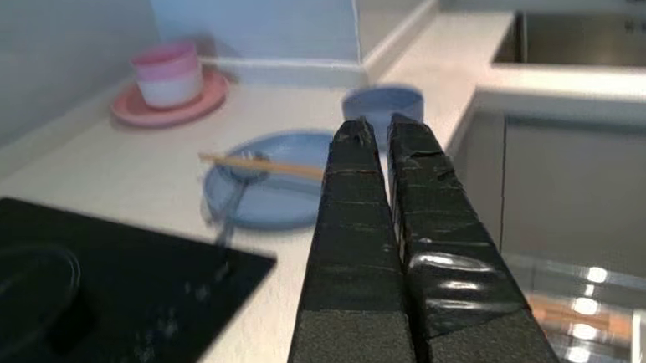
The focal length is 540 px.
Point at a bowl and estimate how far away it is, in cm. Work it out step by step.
Pixel: (167, 67)
Opposite edges: (138, 84), (200, 66)
Size in pixels = sqrt((200 - 138)^2 + (84 - 66)^2) = 65 px
Physical size: about 10.0 cm
Depth = focal length * physical size / size in pixels = 540 * 10.0 / 65 = 83.1 cm
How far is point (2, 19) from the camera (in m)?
0.74
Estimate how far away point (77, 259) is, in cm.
53.1
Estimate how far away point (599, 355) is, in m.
0.74
